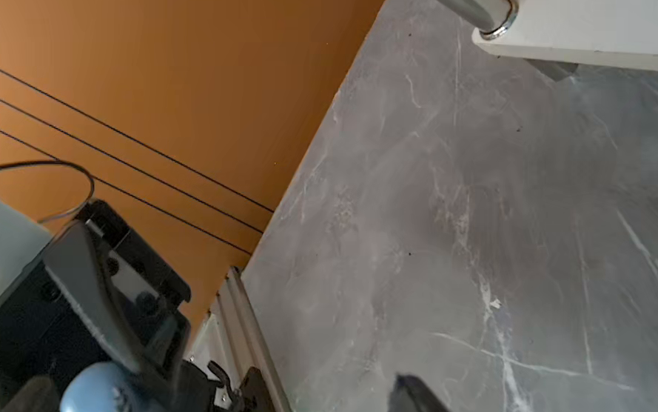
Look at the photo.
Q1. How far away from the viewer does the spot at pixel <623, 333> sit?
[A] 4.9 cm [B] 16.8 cm [C] 31.0 cm [D] 9.1 cm
A1. C

Q2. What depth would a depth sensor at the camera report for the spot at pixel <5, 133>?
[A] 124.3 cm [B] 61.6 cm [C] 30.6 cm
A2. B

Q3. How far off is the spot at pixel <162, 272> from whoever took this picture?
[A] 21.7 cm [B] 76.9 cm [C] 40.9 cm
A3. A

Q4. how much farther is the spot at pixel <151, 121> compared to the spot at pixel <49, 348>
[A] 48.8 cm [B] 217.5 cm [C] 23.1 cm [D] 103.0 cm
A4. A

Q5. What distance is the spot at pixel <74, 0> from the camera at?
[A] 59.2 cm [B] 83.3 cm
A5. A

